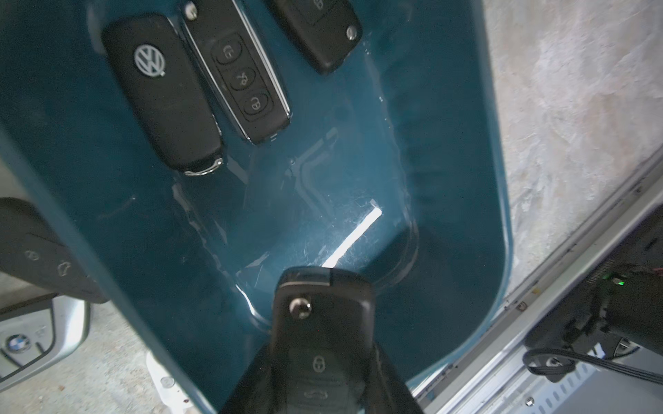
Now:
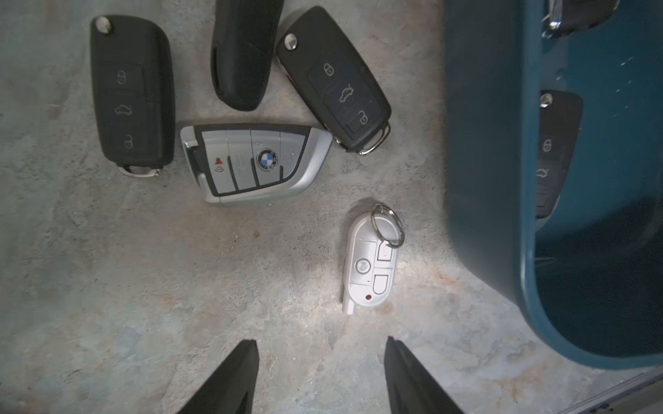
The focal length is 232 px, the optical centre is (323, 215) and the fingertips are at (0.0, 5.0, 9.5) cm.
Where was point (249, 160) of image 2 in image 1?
out of view
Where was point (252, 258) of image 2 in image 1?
[68, 407]
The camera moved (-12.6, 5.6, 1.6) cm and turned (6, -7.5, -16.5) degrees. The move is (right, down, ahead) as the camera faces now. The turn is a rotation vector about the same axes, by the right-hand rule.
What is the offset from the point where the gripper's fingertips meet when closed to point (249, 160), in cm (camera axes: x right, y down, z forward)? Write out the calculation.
Match in image 1: out of view, so can't triangulate
Estimated depth ≈ 11.9 cm
Right of the camera ≈ -3.8 cm
Down from the camera ≈ -2.6 cm
From the fingertips = (right, down, depth) - fingertips = (-3.8, -2.6, 11.9) - (0.0, 5.0, 9.5) = (-3.8, -7.6, 2.4) cm
If I closed now, would that point be between the fingertips? no
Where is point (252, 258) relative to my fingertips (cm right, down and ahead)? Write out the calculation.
Match in image 1: (68, 407)
Lens distortion: small
Corrected for the turn = (68, 407) rotated by (-6, 7.5, 16.5) degrees = (70, 346)
Shift in x = 70 - 252 = -182 px
Pixels from centre = 70 - 323 = -253 px
Depth = (focal length · move right - pixels from centre · move ahead) / shift = (232 · (-12.6) - (-253) · 1.6) / (-182) = (-2923.2 - (-404.8)) / (-182) = -2518.4 / (-182) = 13.8 cm
Right of the camera ≈ -4.2 cm
Down from the camera ≈ 2.4 cm
From the fingertips = (right, down, depth) - fingertips = (-4.2, 2.4, 13.8) - (0.0, 5.0, 9.5) = (-4.2, -2.6, 4.3) cm
If I closed now, would that point be between the fingertips? no
